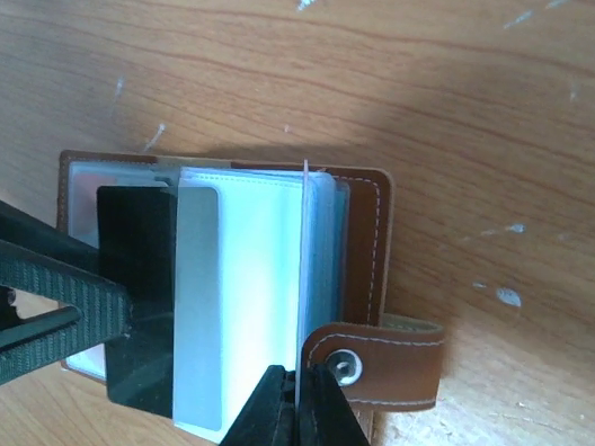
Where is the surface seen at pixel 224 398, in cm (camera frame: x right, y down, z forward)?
(-2.3, 5.6, 14.0)

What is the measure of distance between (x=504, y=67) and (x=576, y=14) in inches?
0.73

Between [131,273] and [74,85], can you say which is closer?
[131,273]

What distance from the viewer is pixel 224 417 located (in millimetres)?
141

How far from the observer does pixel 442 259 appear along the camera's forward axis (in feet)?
0.406

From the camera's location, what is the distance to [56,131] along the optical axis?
21.1cm

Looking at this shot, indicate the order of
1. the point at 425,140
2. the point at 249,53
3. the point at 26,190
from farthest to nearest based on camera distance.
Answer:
the point at 26,190, the point at 249,53, the point at 425,140

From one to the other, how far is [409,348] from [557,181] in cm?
5.5

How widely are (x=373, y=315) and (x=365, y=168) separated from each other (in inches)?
1.68

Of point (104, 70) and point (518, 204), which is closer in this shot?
point (518, 204)

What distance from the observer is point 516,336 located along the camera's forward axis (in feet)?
0.377

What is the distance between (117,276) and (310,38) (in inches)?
4.27

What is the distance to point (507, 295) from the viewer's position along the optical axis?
4.55 inches

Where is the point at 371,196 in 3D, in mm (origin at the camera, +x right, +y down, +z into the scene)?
(21, -7, 126)

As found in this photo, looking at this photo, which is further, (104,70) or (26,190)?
(26,190)

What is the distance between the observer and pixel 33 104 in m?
0.219

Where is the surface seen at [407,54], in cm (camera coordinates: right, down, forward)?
(3.1, -4.8, 12.6)

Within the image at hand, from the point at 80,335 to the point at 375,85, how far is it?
120 mm

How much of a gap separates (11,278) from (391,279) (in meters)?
0.112

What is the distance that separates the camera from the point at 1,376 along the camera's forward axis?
0.130m

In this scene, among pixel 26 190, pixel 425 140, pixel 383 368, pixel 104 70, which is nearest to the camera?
pixel 383 368

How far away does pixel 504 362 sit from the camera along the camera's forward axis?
117mm

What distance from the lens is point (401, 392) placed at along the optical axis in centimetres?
10.5
